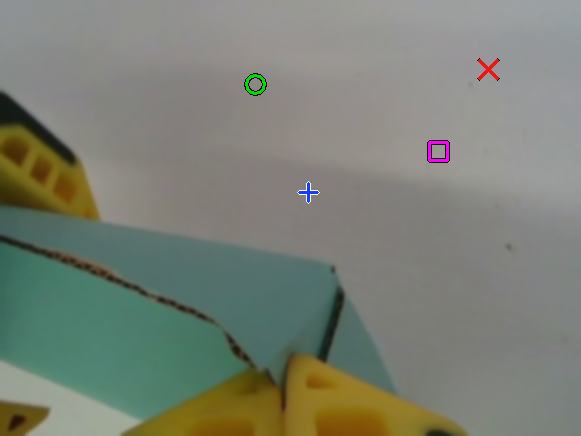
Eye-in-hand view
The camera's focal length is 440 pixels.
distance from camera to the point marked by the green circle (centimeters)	29
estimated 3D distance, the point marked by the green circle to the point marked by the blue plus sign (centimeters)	10
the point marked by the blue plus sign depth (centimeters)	24
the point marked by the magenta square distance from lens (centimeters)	23
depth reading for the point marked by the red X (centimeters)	24
